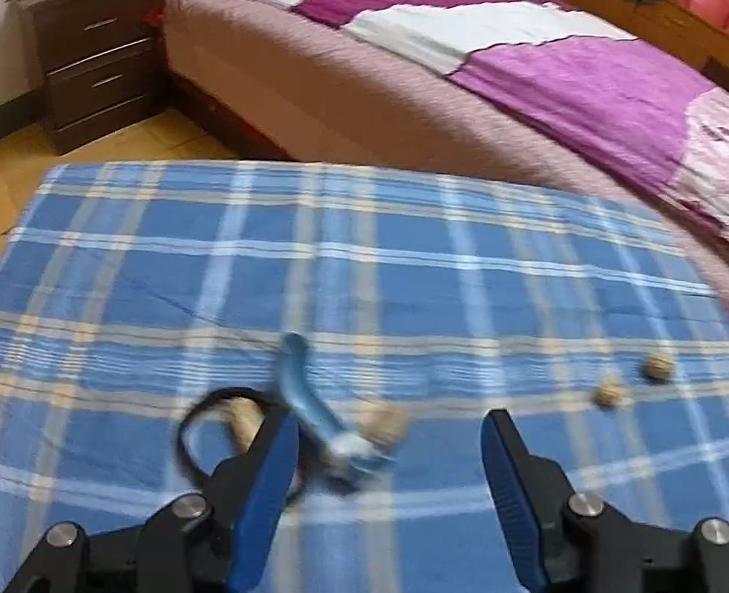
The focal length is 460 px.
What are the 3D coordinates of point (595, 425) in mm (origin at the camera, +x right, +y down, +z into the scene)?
(128, 72, 224)

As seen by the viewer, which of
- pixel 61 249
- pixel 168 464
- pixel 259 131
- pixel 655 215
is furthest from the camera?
pixel 259 131

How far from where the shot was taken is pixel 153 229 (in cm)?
26.1

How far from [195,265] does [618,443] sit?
261mm

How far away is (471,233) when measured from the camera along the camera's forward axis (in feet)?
1.02

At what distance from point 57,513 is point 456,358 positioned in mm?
213

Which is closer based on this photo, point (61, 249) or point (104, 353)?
point (104, 353)

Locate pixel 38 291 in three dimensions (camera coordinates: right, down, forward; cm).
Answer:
(-19.0, -0.3, 21.5)

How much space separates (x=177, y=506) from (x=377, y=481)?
12.7 cm

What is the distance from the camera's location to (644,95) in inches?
34.40

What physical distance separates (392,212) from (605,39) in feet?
5.14

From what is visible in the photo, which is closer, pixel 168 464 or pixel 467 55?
pixel 168 464

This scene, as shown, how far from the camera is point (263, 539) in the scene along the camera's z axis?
0.08m

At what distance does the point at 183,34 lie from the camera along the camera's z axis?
107.4 cm

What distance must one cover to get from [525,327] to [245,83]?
3.296ft

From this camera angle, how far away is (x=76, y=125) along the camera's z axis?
1133 millimetres

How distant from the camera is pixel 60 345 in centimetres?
20.0

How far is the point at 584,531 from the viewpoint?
0.07m

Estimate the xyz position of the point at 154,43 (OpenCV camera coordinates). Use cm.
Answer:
(-67.2, -78.8, 116.2)

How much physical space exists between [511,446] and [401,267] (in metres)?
0.19

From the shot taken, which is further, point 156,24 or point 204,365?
point 156,24

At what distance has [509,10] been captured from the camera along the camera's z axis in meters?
1.20

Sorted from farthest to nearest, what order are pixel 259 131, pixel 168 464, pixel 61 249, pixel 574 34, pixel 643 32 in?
pixel 643 32, pixel 574 34, pixel 259 131, pixel 61 249, pixel 168 464
